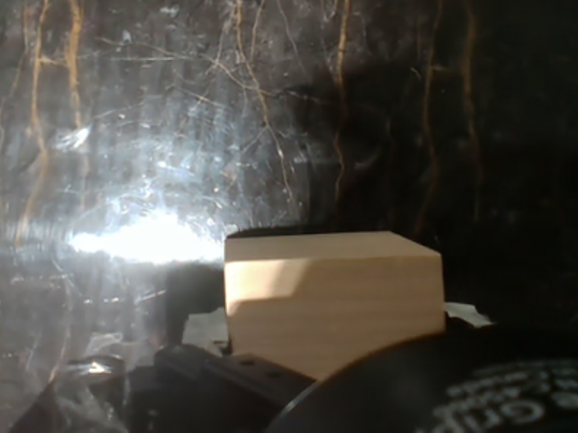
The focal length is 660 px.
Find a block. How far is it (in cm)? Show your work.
Position in the image: (335, 294)
Edge pixels: (227, 311), (442, 301)
Size in the image = √((442 - 227)² + (311 - 301)²) = 215 px
Real size ≈ 6.2 cm
Depth = focal length · real size / size in the image = 660 · 6.2 / 215 = 19.0 cm
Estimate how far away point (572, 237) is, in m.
0.25
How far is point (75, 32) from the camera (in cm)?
25.0
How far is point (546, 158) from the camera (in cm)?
24.6
